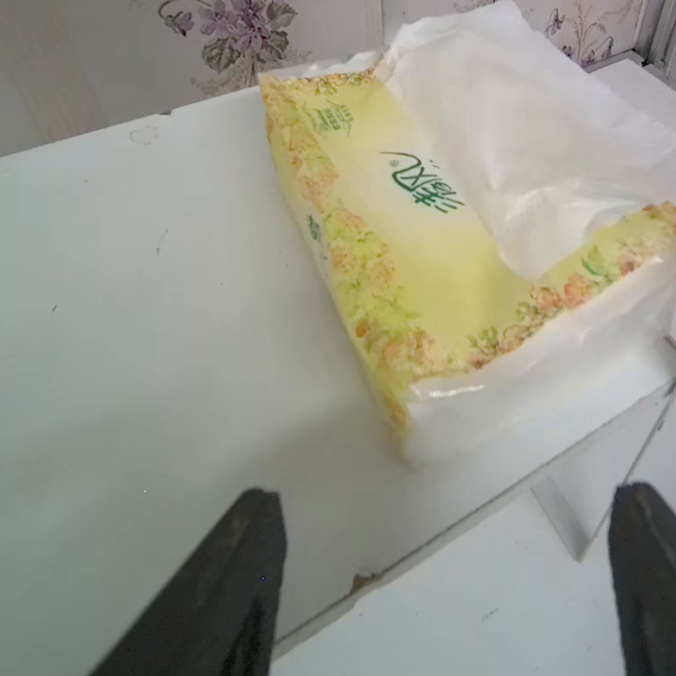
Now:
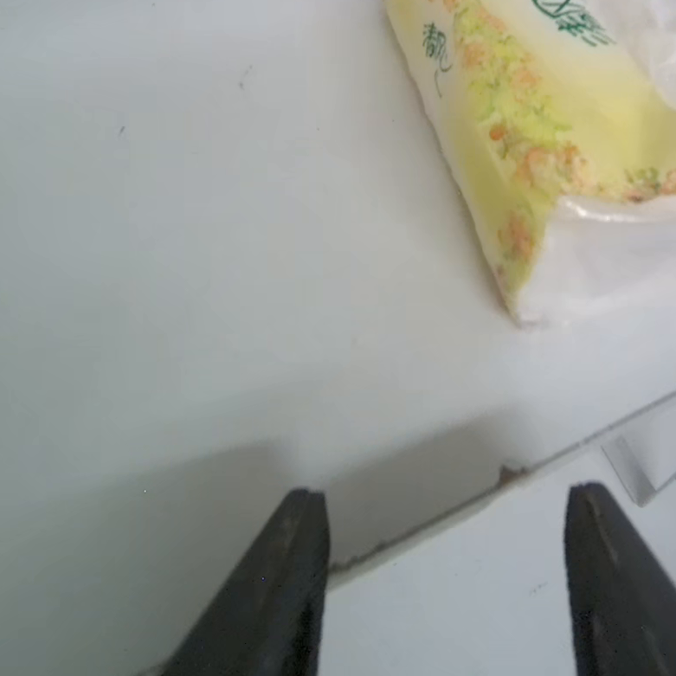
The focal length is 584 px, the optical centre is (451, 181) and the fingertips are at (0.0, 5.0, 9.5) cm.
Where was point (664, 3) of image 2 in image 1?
[498, 163]
